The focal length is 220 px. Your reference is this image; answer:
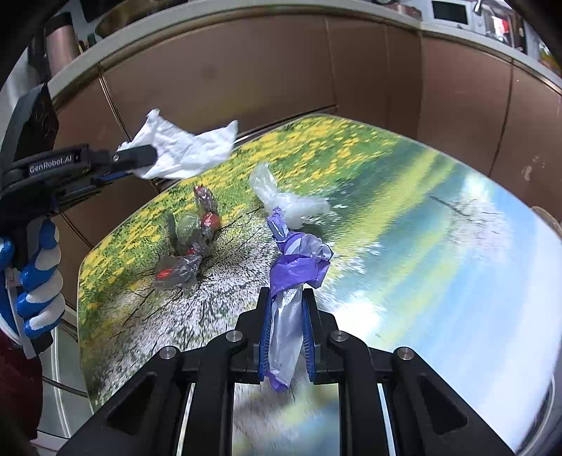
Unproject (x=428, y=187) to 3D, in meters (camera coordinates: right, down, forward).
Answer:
(0.177, -0.065, 0.223)

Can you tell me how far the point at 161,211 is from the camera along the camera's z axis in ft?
0.965

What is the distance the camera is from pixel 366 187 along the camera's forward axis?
0.240 meters

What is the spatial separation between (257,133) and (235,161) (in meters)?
0.208

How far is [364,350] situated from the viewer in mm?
69

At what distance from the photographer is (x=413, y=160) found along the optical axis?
0.263m

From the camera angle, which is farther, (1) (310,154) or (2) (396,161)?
(1) (310,154)

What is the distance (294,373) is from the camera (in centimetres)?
13.0

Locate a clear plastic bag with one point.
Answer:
(284, 200)

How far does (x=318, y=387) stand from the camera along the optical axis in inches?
4.76

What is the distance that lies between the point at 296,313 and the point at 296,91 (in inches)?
22.44

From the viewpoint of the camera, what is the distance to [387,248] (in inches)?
7.14

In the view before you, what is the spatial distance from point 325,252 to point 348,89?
26.24 inches

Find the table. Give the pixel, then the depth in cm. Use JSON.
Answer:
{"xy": [438, 245], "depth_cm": 17.1}

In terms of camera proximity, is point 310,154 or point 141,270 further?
point 310,154

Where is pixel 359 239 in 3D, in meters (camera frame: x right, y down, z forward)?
(0.068, 0.000, 0.195)

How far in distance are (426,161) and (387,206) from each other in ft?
0.433

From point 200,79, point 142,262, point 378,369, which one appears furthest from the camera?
point 200,79

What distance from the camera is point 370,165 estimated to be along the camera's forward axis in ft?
0.881
